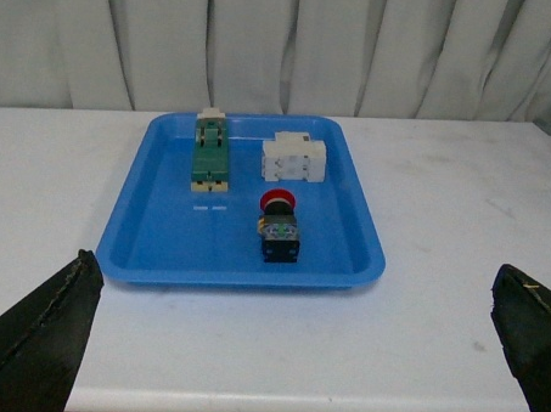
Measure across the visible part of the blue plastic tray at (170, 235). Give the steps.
Physical size ≈ 26.2 cm
Edges: (118, 198), (365, 203)
Size in pixels = √((365 − 118)² + (203 − 198)²) = 247 px
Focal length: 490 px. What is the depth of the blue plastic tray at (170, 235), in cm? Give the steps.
Distance = focal length × physical size / size in pixels = 490 × 26.2 / 247 = 52.0 cm
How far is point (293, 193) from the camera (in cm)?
58.0
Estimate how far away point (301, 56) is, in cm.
68.9
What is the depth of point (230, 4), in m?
0.65
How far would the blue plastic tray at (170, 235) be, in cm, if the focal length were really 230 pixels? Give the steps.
Distance = focal length × physical size / size in pixels = 230 × 26.2 / 247 = 24.4 cm
